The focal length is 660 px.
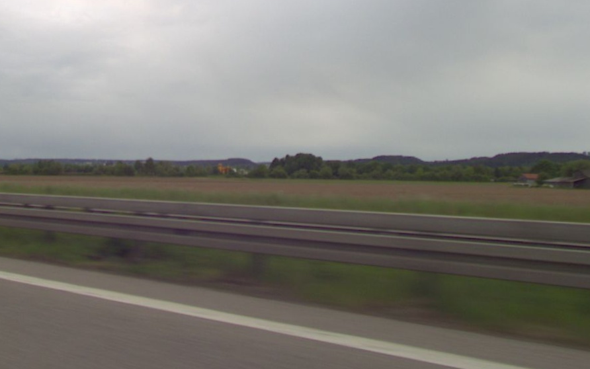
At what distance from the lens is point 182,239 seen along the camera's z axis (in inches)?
324

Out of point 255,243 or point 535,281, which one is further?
point 255,243

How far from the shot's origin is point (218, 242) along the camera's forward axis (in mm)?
7864

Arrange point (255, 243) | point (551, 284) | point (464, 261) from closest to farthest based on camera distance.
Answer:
point (551, 284), point (464, 261), point (255, 243)

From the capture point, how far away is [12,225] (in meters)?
9.94

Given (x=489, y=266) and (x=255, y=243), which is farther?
(x=255, y=243)

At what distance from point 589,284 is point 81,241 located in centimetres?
738

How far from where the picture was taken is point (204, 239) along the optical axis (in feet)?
26.3

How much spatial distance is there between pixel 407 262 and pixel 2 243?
7.34 meters

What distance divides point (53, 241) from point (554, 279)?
762cm

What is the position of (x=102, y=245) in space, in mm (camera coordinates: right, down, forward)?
(-3289, 1015, 10949)

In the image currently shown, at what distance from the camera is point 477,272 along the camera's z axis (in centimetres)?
647

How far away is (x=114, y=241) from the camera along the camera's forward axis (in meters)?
9.82

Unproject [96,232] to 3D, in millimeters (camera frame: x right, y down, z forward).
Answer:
(-2773, 666, 8943)

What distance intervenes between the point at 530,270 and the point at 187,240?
12.3 feet

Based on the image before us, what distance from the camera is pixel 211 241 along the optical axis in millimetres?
7879

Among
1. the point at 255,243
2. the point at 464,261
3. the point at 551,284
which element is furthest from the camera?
the point at 255,243

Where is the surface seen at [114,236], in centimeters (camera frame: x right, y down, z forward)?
(-245, 69, 876)

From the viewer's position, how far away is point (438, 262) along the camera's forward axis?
6687 mm

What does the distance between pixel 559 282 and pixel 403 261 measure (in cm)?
132

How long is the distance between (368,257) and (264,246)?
1.23 metres

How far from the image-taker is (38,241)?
35.6ft
